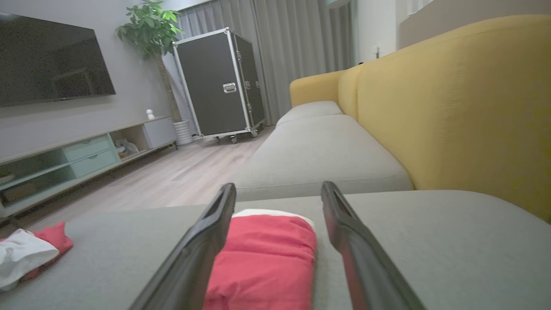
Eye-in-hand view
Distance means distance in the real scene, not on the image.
The straight-line distance between the spot at (461, 172) and the spot at (241, 198) is 0.6 m.
The spot at (328, 77) sits deeper in the scene than the spot at (241, 198), by 1.9 m.
From the camera's viewpoint, the farther of the spot at (96, 187) and the spot at (461, 172) is the spot at (96, 187).
The camera's distance to the spot at (221, 30) is greater than its distance to the spot at (67, 196) by 0.4 m.
